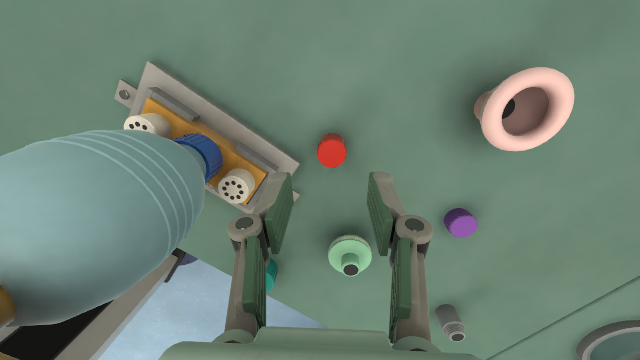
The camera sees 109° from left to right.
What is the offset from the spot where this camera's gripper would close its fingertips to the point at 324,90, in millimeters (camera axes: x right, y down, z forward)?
(-1, -103, 98)

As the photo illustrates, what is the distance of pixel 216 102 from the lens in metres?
0.24

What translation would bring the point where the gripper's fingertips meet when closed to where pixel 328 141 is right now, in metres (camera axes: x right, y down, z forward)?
(0.003, -0.049, 0.087)

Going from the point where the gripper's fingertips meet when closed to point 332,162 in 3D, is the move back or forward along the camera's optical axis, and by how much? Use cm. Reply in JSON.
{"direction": "forward", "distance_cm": 9.5}

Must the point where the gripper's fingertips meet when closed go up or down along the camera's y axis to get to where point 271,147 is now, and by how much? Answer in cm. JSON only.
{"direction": "up", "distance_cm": 4.8}

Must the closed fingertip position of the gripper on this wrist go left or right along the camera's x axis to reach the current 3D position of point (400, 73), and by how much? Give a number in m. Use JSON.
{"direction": "right", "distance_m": 0.073}

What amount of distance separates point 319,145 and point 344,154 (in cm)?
2.6

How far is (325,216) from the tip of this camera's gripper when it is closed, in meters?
0.16

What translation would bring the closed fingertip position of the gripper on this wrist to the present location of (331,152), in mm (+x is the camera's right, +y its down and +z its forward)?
(6, -39, 91)

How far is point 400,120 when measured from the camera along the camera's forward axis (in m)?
0.24

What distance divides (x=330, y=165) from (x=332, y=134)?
0.04 meters

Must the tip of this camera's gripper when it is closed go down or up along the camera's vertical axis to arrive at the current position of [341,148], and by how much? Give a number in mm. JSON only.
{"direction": "up", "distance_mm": 43}

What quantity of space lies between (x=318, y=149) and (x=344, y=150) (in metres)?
0.03

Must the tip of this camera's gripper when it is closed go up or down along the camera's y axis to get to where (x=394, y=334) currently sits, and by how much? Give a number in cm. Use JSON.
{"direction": "down", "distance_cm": 3.8}

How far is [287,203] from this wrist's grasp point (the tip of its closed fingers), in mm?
25

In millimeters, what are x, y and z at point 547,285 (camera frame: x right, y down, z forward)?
(314, 145, 318)

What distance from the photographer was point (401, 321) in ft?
0.24

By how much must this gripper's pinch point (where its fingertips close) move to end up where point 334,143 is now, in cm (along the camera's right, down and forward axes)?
(0.9, -4.8, 8.7)

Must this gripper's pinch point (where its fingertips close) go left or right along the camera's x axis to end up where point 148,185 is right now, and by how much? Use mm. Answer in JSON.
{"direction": "left", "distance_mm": 97}

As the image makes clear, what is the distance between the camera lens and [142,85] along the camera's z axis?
23.3 centimetres
